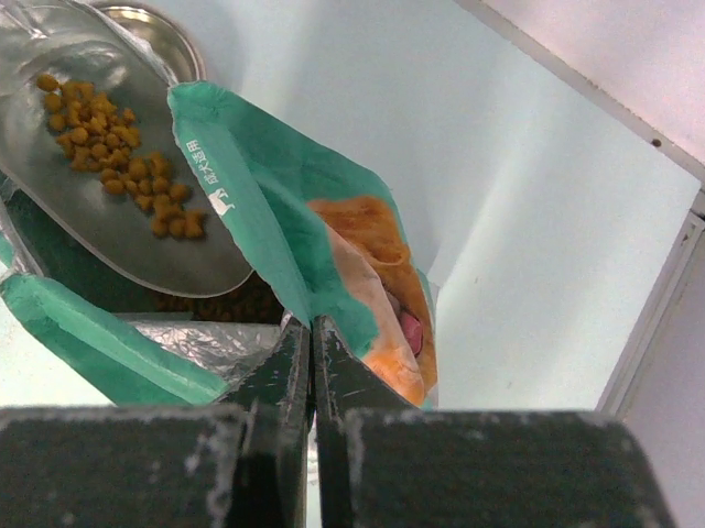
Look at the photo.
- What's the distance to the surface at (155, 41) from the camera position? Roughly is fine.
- 40 cm
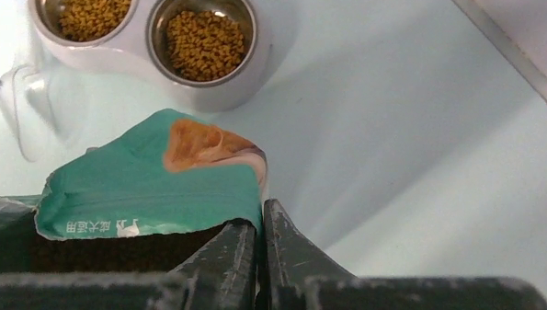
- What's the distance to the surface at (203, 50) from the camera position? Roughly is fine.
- 47 cm
